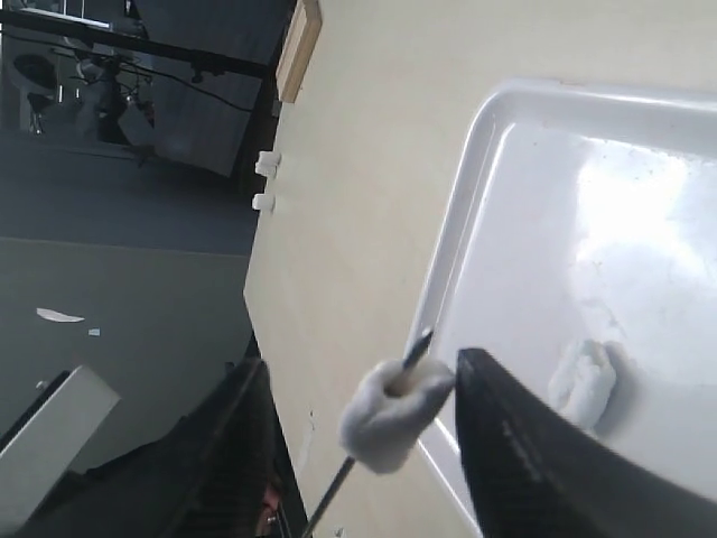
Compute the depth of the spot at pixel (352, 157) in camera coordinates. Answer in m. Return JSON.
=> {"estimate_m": 0.472}
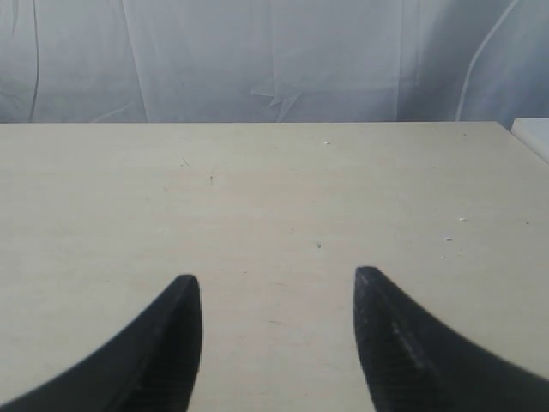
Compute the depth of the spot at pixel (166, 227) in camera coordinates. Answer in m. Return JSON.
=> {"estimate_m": 0.449}
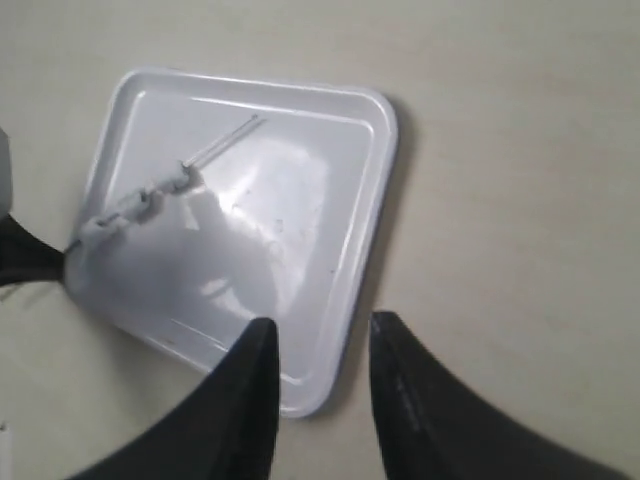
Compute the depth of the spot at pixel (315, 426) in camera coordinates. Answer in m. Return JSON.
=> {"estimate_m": 0.275}
